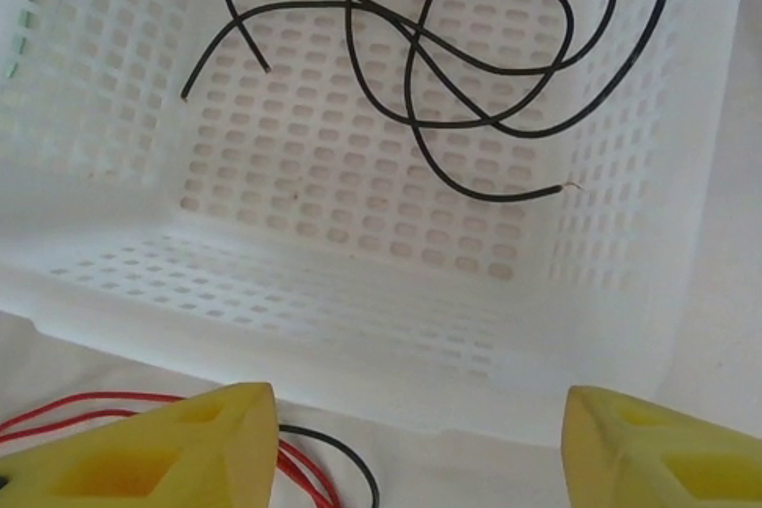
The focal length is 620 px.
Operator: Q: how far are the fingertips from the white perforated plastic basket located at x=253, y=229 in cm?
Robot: 22.5 centimeters
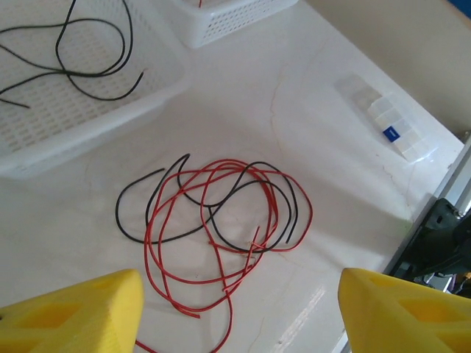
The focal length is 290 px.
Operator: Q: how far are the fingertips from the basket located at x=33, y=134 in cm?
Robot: 37.1 centimeters
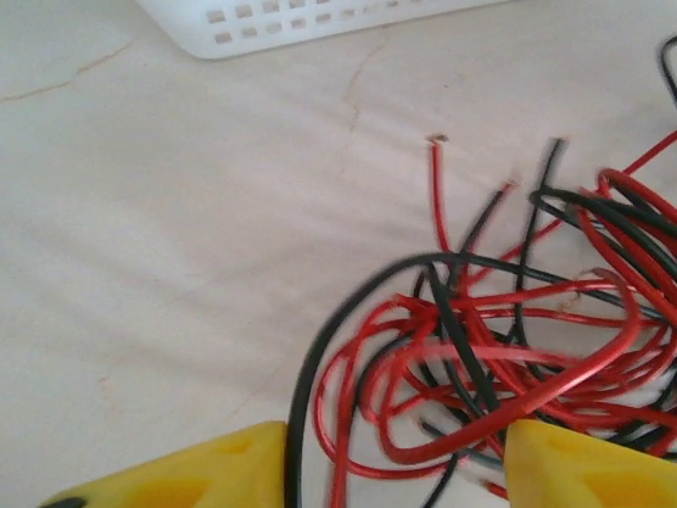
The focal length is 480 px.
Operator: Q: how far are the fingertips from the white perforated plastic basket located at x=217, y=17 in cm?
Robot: 17.1 centimeters
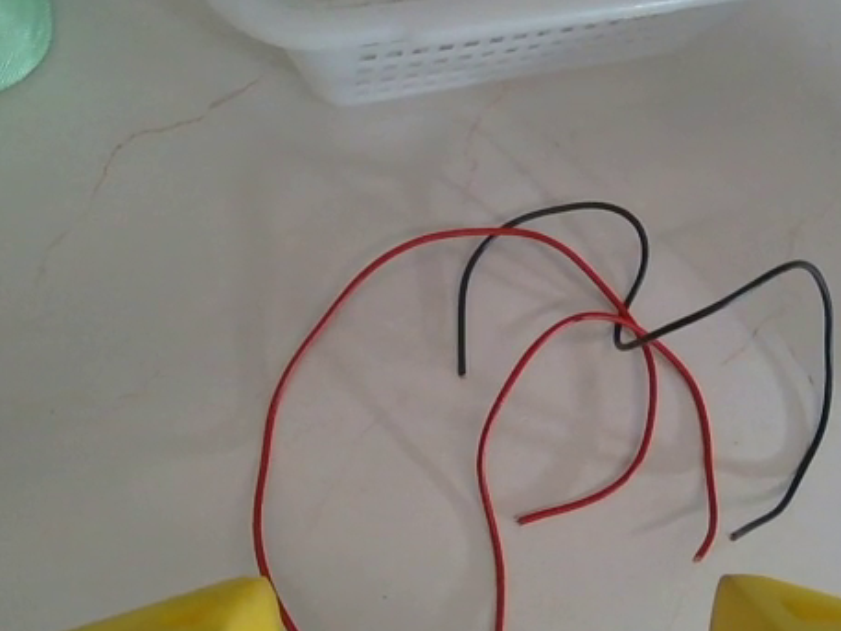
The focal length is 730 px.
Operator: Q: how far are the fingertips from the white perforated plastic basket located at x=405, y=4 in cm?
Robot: 20.8 centimeters
